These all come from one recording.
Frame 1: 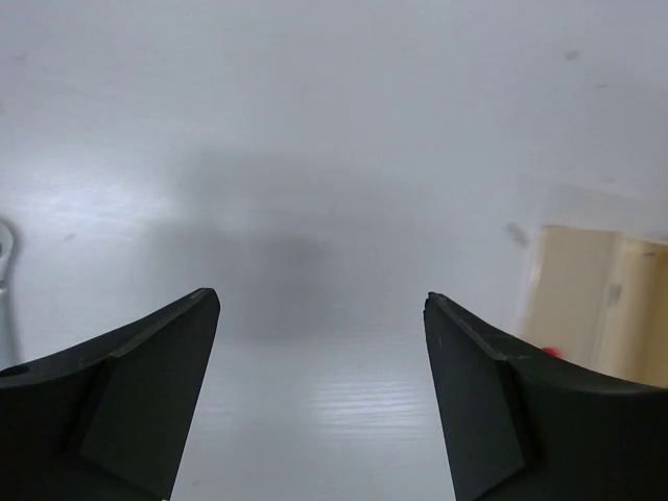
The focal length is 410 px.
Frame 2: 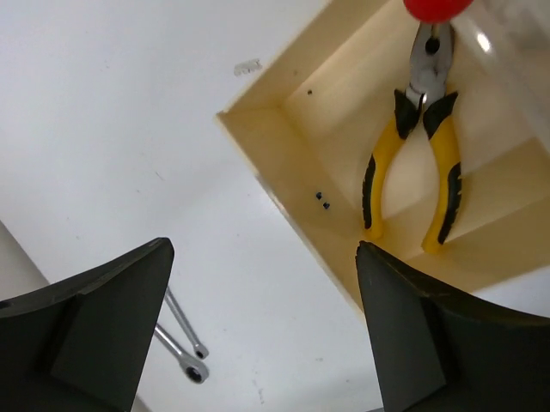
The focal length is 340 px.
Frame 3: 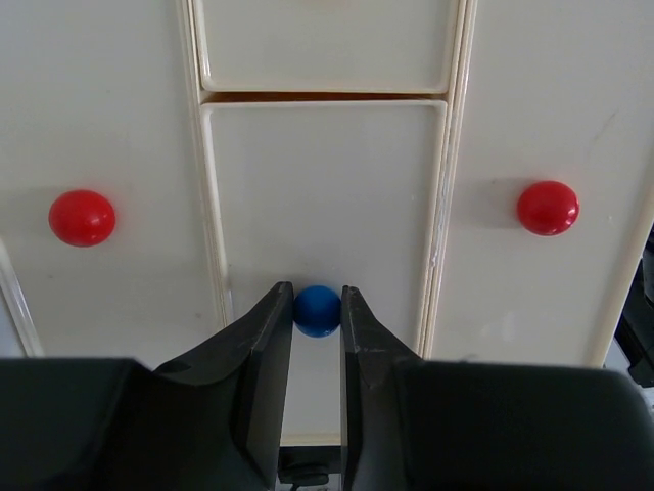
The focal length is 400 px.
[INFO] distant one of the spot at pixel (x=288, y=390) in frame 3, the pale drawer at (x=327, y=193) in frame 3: the spot at pixel (x=288, y=390) in frame 3
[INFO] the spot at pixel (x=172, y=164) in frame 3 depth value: 0.133 m
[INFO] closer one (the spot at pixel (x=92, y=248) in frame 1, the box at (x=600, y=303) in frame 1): the spot at pixel (x=92, y=248) in frame 1
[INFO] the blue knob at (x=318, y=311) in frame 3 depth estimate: 0.145 m
